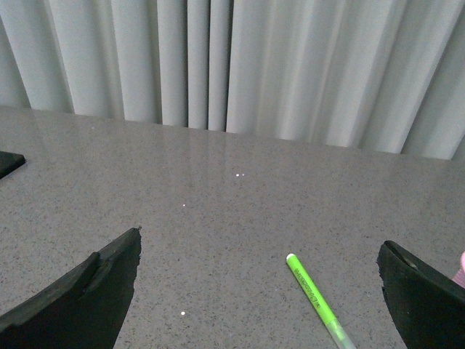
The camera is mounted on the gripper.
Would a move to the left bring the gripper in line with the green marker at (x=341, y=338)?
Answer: No.
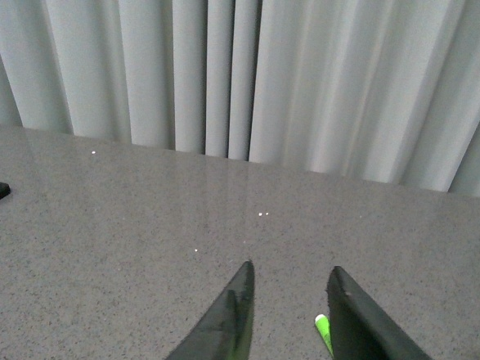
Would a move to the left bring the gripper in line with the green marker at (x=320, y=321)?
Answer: No.
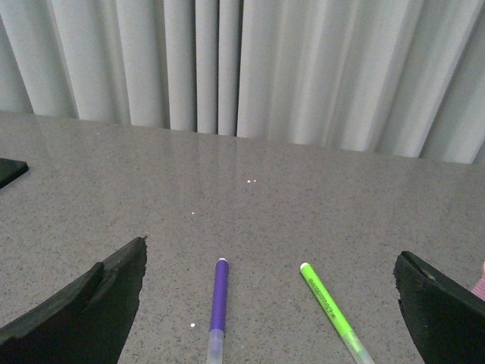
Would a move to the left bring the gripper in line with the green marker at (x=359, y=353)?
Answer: No.
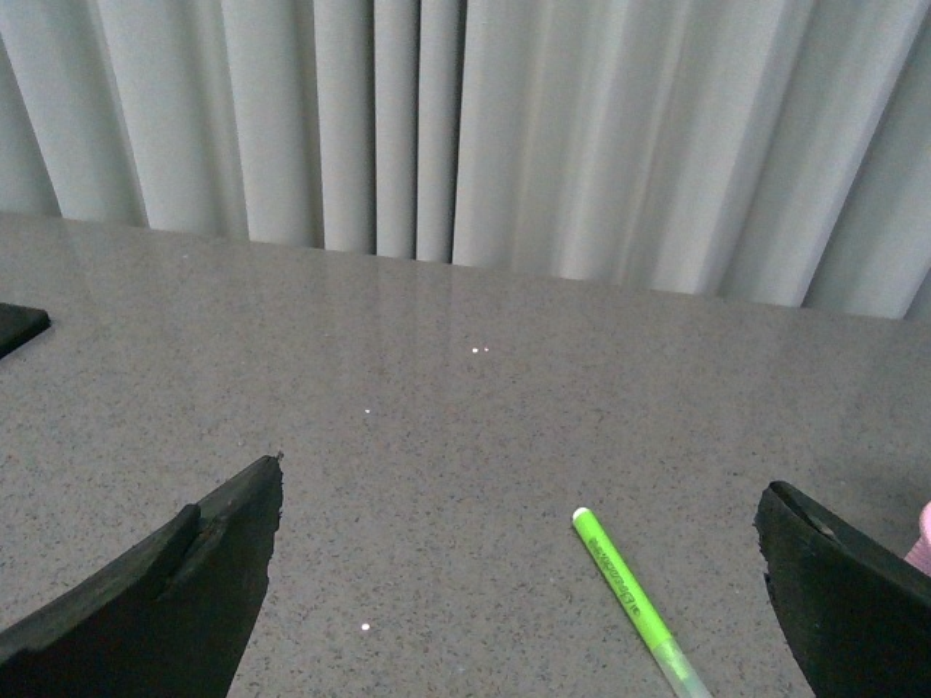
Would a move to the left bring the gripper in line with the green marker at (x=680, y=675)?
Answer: No.
